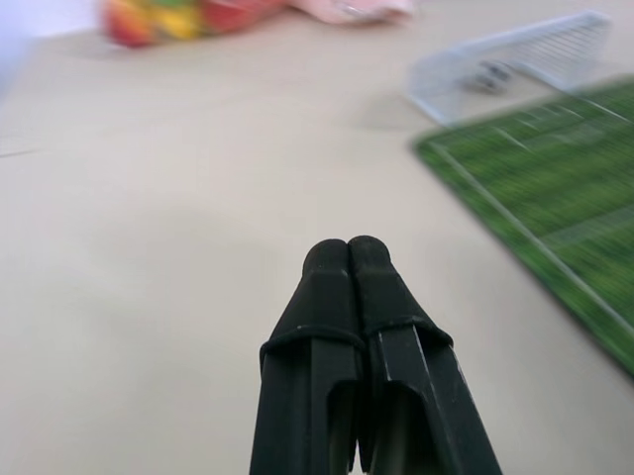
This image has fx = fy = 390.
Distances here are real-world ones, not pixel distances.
the point at (576, 246) to the point at (594, 229) dist: 2 cm
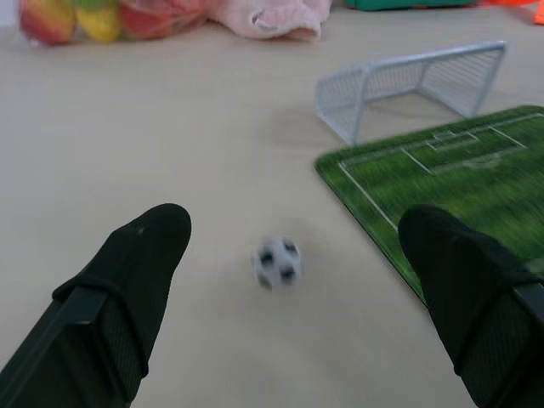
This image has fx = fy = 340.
the point at (335, 391) to the point at (136, 324) dist: 8 cm
